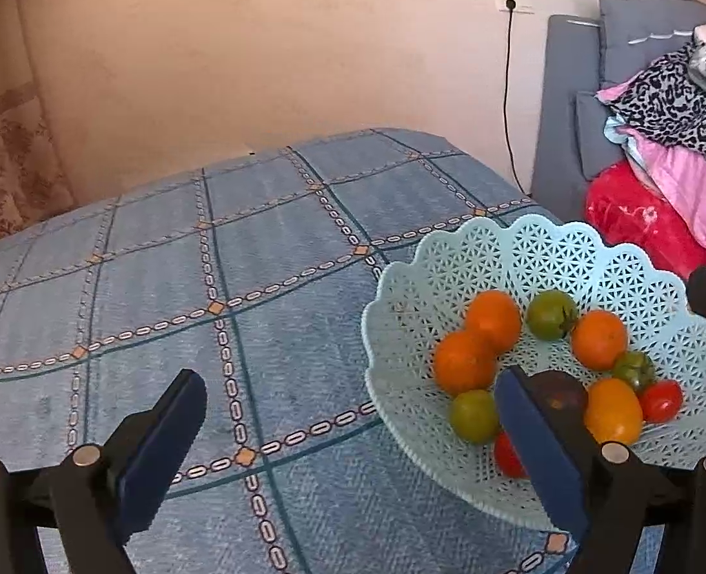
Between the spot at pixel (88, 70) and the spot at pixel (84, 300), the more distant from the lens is the spot at pixel (88, 70).
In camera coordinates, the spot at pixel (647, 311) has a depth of 21.4 centimetres.
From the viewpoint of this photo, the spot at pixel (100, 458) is 6.3 centimetres away.
